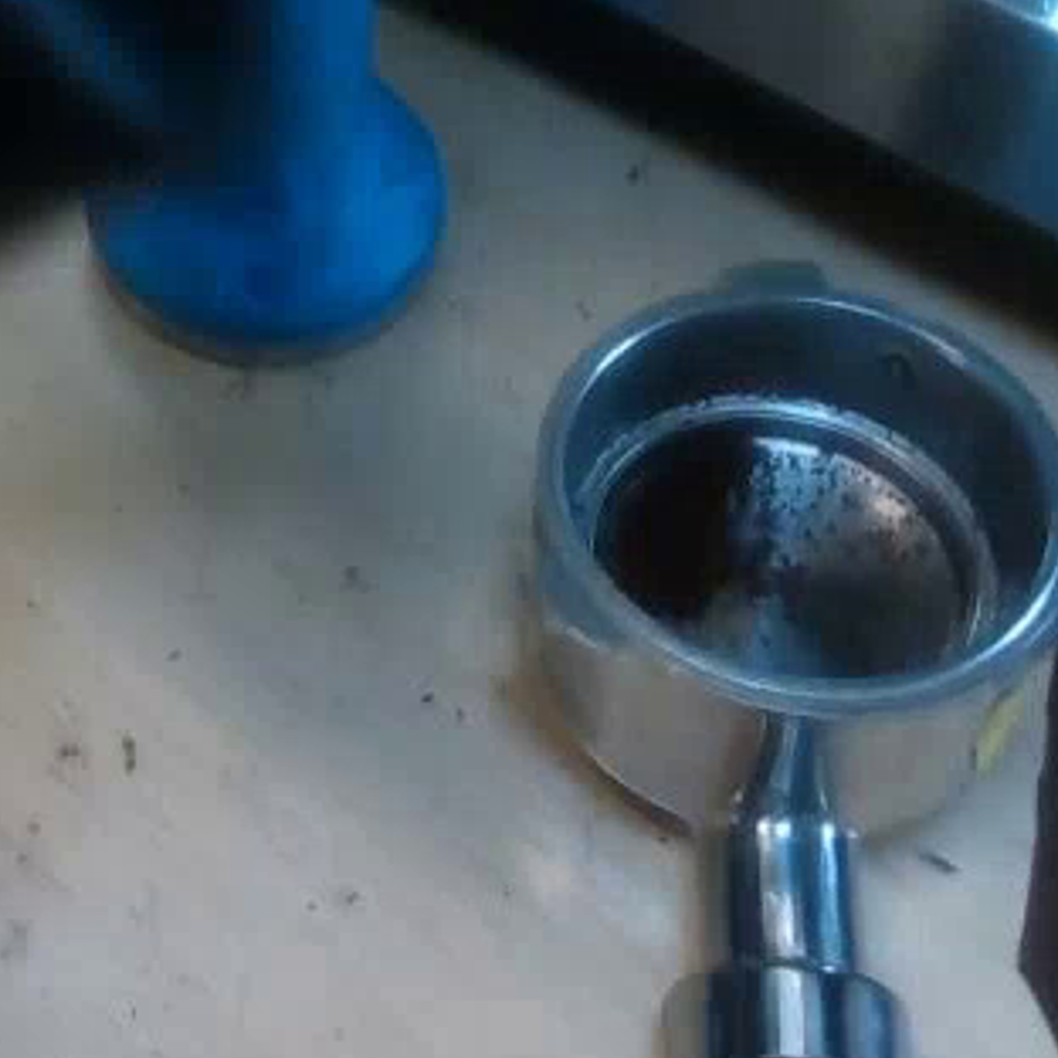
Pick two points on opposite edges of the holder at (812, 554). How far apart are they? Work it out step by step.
Actual span ≈ 4.8 cm
Edge pixels: (567, 713), (1019, 713)
Span in pixels = 1019 - 567 = 452 px
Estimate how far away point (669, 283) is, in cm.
29.4
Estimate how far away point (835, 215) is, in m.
0.30
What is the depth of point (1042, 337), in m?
0.29
